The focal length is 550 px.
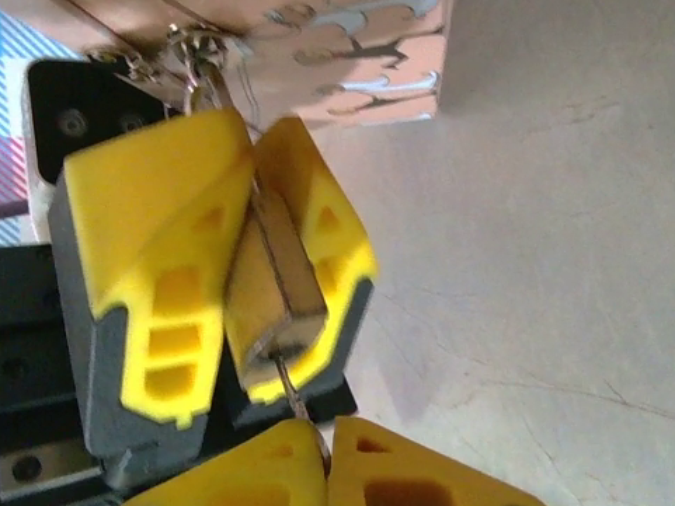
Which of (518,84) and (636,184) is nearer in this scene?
(636,184)

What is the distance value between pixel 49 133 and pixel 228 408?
0.096 metres

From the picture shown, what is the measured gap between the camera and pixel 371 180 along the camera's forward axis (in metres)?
0.297

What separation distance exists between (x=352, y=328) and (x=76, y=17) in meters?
0.091

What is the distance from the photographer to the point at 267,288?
90 mm

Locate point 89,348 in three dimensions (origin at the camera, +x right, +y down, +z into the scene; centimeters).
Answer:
(-4.3, 1.6, 9.4)

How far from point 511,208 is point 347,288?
0.096 m

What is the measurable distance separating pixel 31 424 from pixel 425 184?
0.176m

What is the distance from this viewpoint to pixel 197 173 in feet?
0.290

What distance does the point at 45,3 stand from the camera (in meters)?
0.107

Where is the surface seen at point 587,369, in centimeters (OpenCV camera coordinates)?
(7.3, 3.4, 16.5)

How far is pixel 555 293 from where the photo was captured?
175 mm

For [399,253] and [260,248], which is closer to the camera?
[260,248]

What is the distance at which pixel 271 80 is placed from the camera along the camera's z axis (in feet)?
0.515

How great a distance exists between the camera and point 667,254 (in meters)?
0.138

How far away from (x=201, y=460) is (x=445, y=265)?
0.136 m

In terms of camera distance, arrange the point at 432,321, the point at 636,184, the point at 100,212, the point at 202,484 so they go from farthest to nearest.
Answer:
the point at 432,321 > the point at 636,184 > the point at 100,212 > the point at 202,484

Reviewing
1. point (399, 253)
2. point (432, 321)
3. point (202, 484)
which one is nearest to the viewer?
point (202, 484)

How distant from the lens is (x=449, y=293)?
0.232 metres

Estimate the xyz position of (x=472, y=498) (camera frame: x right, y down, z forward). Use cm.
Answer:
(1.6, 2.9, 6.6)

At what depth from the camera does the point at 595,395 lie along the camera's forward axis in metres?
0.163

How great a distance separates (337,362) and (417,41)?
0.082 meters

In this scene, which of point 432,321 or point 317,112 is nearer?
point 317,112
